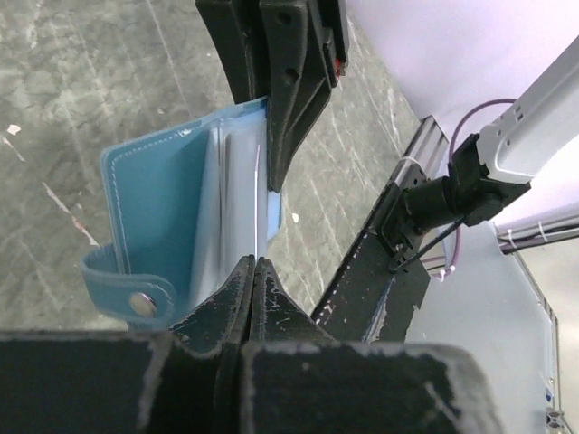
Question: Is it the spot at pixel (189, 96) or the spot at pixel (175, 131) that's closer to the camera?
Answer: The spot at pixel (175, 131).

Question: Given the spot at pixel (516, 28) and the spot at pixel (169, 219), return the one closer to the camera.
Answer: The spot at pixel (169, 219).

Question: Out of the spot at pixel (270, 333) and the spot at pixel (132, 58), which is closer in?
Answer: The spot at pixel (270, 333).

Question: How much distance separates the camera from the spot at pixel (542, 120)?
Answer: 36.8 cm.

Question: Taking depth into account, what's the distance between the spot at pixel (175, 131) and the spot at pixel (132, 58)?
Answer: 18.5 cm.

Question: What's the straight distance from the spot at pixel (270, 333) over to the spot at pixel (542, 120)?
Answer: 39.1 cm.

